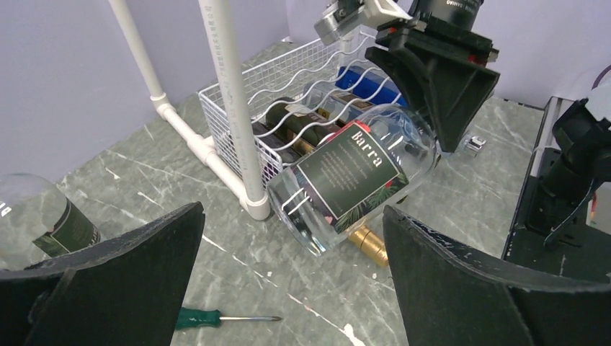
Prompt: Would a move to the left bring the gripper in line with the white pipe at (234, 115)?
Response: Yes.

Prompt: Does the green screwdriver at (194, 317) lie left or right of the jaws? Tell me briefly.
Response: Easy: left.

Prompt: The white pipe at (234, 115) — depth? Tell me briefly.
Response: Roughly 13.4 inches.

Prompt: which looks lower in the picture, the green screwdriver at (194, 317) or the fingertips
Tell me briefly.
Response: In the picture, the green screwdriver at (194, 317) appears lower than the fingertips.

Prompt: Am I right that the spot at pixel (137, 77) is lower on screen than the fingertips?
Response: No.

